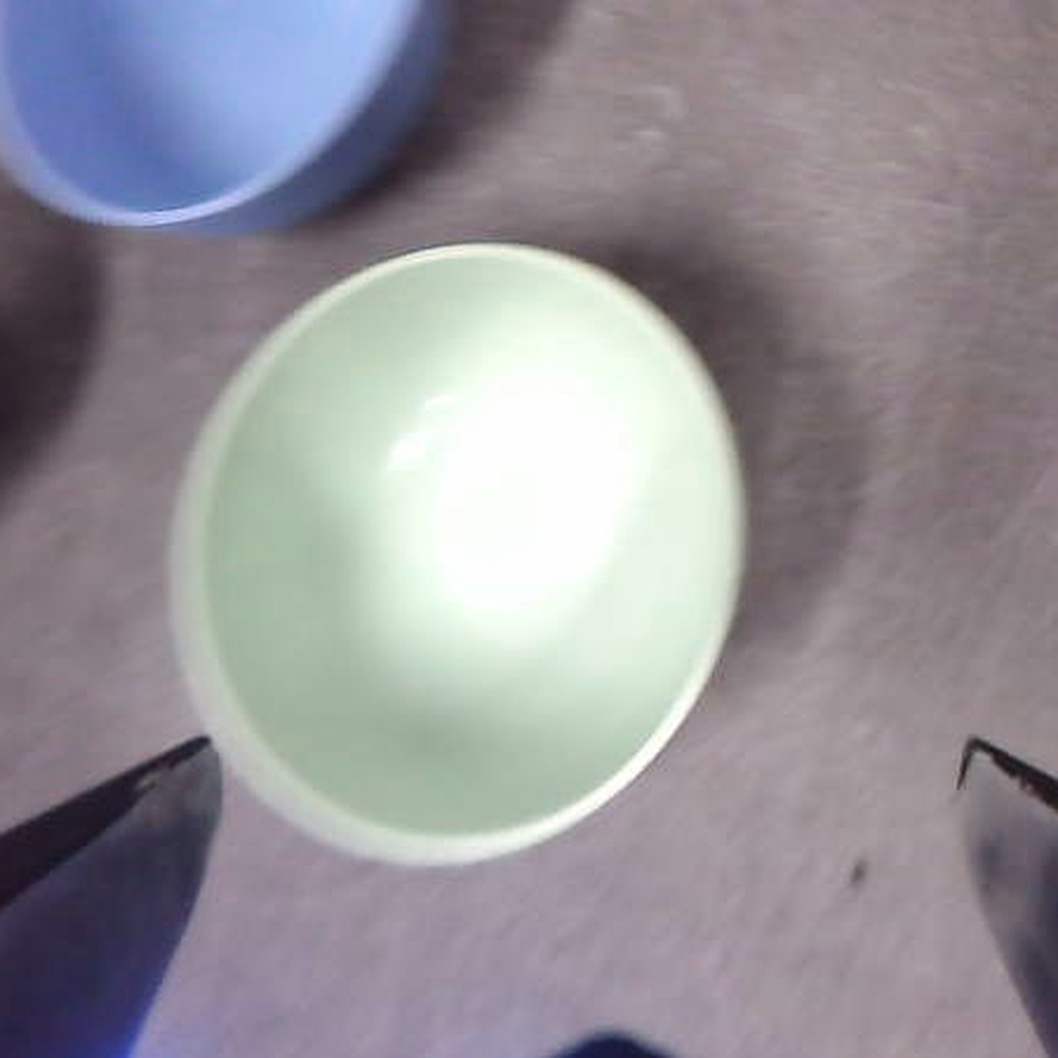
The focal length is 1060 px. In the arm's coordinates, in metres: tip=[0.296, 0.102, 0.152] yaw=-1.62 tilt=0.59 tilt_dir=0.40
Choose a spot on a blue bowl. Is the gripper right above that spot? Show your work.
Blue bowl: at (191, 116)
Going straight down, the gripper lands at: (744, 748)
Gap right in the image: about -0.166 m
Gap up in the image: about 0.188 m
Image right, in the arm's axes = (cos(yaw), sin(yaw)) = (cos(-1.62), sin(-1.62)) = (-0.049, -0.999)
Image up, in the arm's axes = (-sin(yaw), cos(yaw)) = (0.999, -0.049)
Move = gap right * image right + gap up * image up = -0.166 * (-0.049, -0.999) + 0.188 * (0.999, -0.049) = (0.196, 0.157) m
Target = tip + move = (0.296, 0.102) + (0.196, 0.157) = (0.492, 0.259) m
Distance to move = sqrt(0.196^2 + 0.157^2) = 0.251 m
Lined up (within 0.02 m)? 0.251 >= 0.02, so no
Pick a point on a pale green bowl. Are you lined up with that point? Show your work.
Pale green bowl: at (459, 530)
Going straight down, the gripper lands at: (744, 748)
Gap right in the image: about -0.077 m
Gap up in the image: about 0.057 m
Image right, in the arm's axes = (cos(yaw), sin(yaw)) = (cos(-1.62), sin(-1.62)) = (-0.049, -0.999)
Image up, in the arm's axes = (-sin(yaw), cos(yaw)) = (0.999, -0.049)
Move = gap right * image right + gap up * image up = -0.077 * (-0.049, -0.999) + 0.057 * (0.999, -0.049) = (0.061, 0.074) m
Target = tip + move = (0.296, 0.102) + (0.061, 0.074) = (0.357, 0.176) m
Distance to move = sqrt(0.061^2 + 0.074^2) = 0.096 m
Lined up (within 0.02 m)? 0.096 >= 0.02, so no
